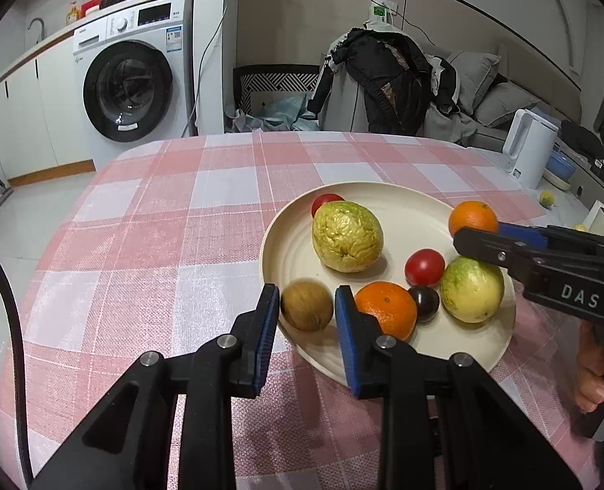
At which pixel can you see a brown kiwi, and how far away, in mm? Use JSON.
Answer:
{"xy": [307, 304], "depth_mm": 117}

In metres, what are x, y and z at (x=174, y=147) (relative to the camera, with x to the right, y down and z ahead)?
(-0.191, -0.140, 0.330)

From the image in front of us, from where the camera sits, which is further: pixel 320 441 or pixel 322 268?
pixel 322 268

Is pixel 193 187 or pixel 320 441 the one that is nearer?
pixel 320 441

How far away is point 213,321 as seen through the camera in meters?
0.155

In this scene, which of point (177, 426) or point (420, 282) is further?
point (420, 282)

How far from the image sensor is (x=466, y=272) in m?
0.141

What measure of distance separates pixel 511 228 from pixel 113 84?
1422mm

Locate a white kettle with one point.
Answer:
(529, 151)

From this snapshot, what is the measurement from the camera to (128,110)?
860mm

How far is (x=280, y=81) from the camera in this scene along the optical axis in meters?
1.319

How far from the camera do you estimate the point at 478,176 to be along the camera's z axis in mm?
341

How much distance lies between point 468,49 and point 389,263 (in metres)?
1.988

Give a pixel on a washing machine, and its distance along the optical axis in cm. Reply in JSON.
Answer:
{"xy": [134, 71], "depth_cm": 84.3}

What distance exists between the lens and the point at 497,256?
12.2cm

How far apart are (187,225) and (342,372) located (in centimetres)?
17.6

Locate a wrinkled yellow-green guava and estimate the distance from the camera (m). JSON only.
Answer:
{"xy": [348, 237], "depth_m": 0.157}

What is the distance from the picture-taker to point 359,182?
0.759ft

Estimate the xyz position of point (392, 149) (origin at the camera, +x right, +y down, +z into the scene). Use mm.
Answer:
(142, -147, 368)

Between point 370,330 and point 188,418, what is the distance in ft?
0.225

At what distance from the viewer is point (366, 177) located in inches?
11.68

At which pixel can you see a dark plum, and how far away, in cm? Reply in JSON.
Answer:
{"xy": [426, 302], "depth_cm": 14.9}

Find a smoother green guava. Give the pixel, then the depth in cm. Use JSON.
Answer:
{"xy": [472, 290], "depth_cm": 13.4}
